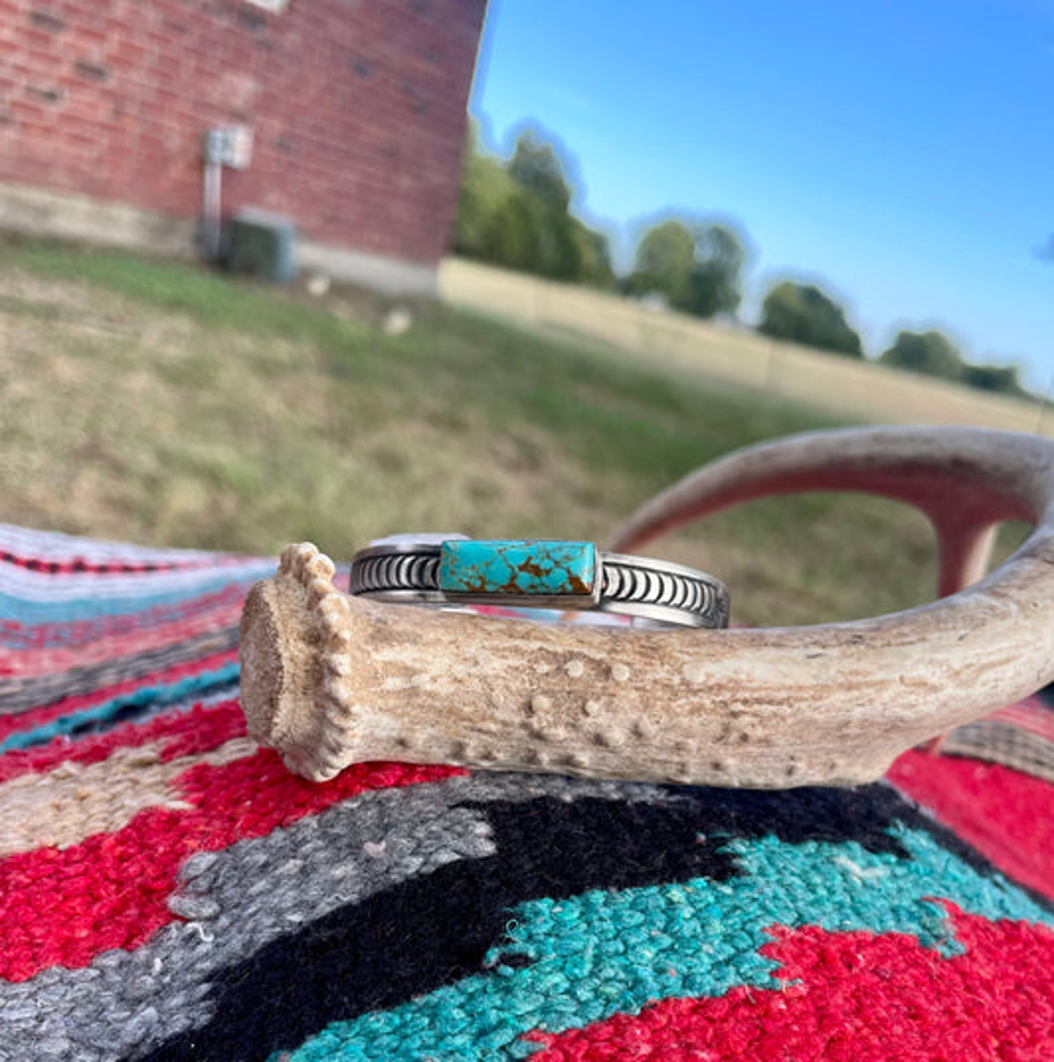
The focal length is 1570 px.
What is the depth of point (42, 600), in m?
0.336
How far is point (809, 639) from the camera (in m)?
0.254
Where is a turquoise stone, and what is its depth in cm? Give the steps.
Pixel: (519, 568)
Edges: (439, 566), (596, 568)
Apparent size = √((596 - 439)² + (568 - 566)²) = 157 px
Real size ≈ 2.5 cm
Depth = focal length × real size / apparent size = 1570 × 2.5 / 157 = 25.0 cm
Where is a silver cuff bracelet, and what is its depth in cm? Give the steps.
Pixel: (536, 580)
Edges: (354, 564), (726, 596)
Apparent size = √((726 - 354)² + (596 - 564)²) = 373 px
Real size ≈ 6.1 cm
Depth = focal length × real size / apparent size = 1570 × 6.1 / 373 = 25.7 cm
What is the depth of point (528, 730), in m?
0.251
